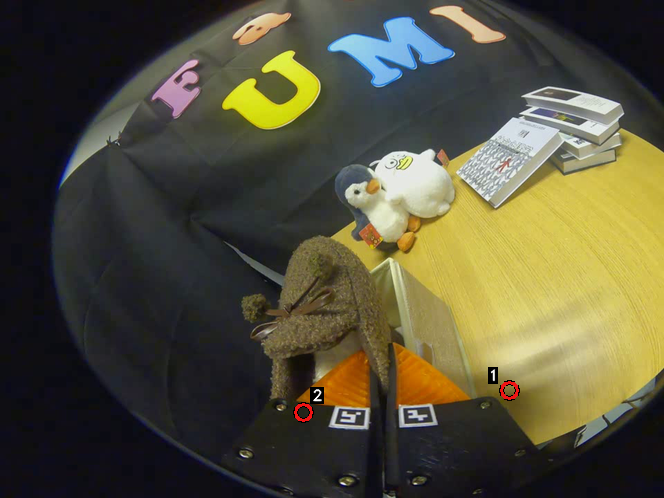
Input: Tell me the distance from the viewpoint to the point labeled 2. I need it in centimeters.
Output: 6.5 cm.
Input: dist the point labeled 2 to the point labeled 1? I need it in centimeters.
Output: 31.6 cm.
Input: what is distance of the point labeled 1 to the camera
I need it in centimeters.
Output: 18.1 cm.
